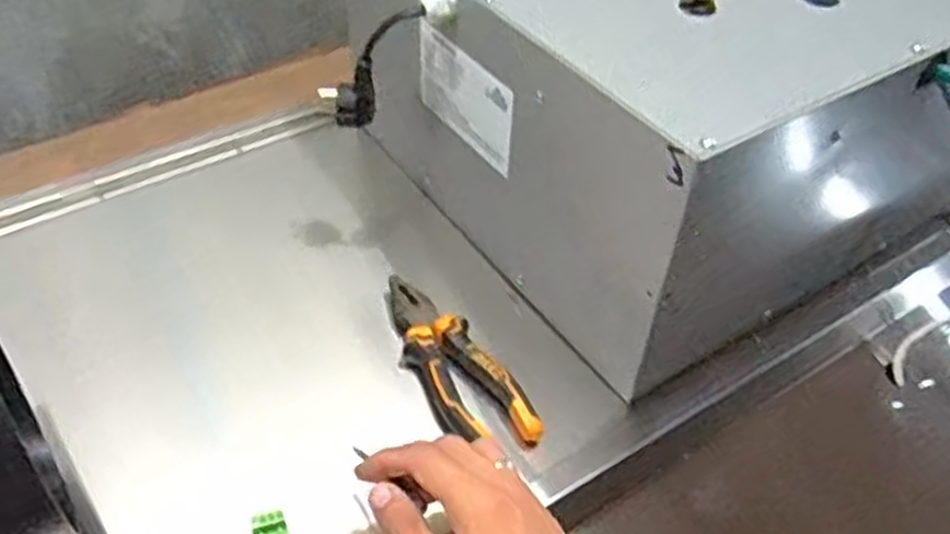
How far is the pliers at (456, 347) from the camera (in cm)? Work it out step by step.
Edge pixels: (389, 276), (529, 449)
Real span across the view ≈ 15.7 cm
Apparent span = √((529 − 389)² + (449 − 276)²) = 223 px
Focal length ≈ 850 px
Depth = focal length × real span ÷ apparent span = 850 × 15.7 ÷ 223 = 59.8 cm
